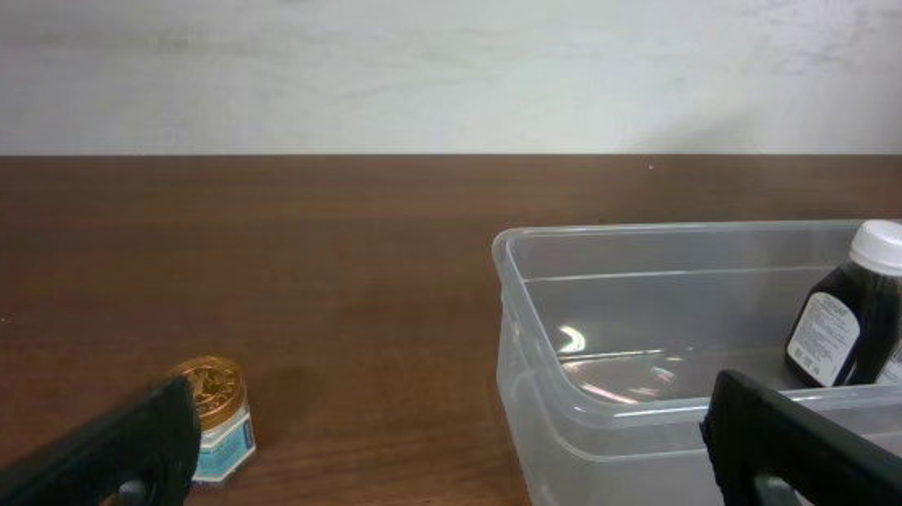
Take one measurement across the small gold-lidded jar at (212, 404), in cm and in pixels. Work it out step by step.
True size ≈ 5.9 cm
Endpoints: (203, 358), (228, 475)
Size in pixels = √((228 - 203)² + (475 - 358)²) = 120 px
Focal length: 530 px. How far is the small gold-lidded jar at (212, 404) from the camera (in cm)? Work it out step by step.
Distance = focal length · true size / size in pixels = 530 · 5.9 / 120 = 26.1 cm
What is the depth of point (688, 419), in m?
0.19
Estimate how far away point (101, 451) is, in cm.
7.0
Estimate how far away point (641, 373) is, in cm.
34.2
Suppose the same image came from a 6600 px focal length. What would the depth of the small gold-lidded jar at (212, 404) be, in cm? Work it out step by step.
Distance = focal length · true size / size in pixels = 6600 · 5.9 / 120 = 324.5 cm
